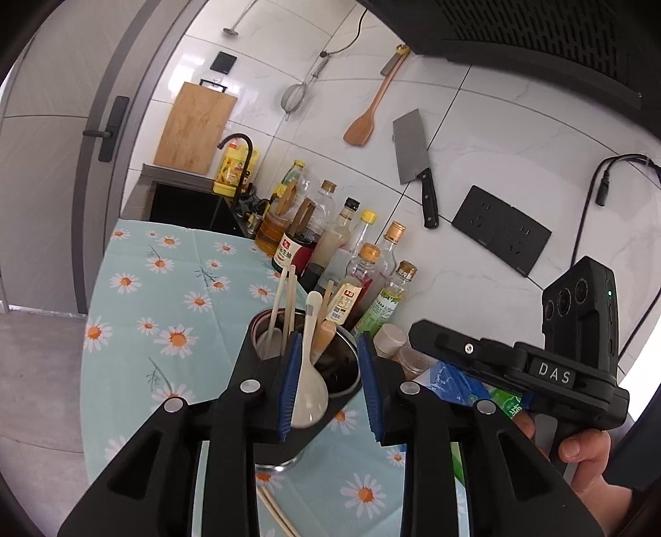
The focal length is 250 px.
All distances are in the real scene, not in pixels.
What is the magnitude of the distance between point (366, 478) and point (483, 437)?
0.304 metres

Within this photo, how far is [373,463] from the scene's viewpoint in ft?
0.936

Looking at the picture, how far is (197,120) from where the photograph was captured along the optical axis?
77.8 cm

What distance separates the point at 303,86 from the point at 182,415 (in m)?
1.113

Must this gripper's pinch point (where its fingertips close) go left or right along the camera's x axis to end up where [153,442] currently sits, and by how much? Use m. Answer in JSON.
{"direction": "left", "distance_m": 0.051}

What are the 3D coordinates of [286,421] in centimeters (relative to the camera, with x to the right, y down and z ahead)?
(-1.5, 4.8, 7.4)

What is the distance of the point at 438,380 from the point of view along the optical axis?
36.9 cm

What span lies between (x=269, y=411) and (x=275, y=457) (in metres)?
0.204

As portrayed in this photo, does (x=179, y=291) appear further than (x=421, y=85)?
No

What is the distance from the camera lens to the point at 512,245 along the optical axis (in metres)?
0.341

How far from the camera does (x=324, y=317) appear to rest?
249 millimetres

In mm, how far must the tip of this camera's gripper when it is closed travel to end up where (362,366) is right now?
31

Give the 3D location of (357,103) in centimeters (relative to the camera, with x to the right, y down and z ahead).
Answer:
(7.8, -52.3, 64.2)

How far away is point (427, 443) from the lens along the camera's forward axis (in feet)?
0.176

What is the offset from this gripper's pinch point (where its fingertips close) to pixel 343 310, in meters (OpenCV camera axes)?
(0.023, 0.031, 0.354)

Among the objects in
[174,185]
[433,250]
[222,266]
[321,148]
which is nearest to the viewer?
[433,250]

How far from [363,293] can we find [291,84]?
3.282 feet

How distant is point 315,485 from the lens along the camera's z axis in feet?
0.747

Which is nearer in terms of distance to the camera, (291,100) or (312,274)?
(312,274)

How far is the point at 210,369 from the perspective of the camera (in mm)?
308

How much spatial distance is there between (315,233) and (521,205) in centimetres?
45.7

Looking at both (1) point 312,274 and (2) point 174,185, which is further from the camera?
(2) point 174,185

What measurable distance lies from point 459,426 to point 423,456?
0.022 meters

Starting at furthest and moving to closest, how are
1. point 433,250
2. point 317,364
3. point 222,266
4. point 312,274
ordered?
point 312,274 → point 222,266 → point 433,250 → point 317,364

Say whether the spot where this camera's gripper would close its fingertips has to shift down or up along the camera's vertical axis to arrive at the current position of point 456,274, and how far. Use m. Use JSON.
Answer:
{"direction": "up", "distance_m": 0.039}

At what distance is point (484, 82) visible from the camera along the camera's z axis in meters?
0.358

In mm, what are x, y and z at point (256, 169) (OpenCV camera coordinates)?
(-348, -490, 1065)
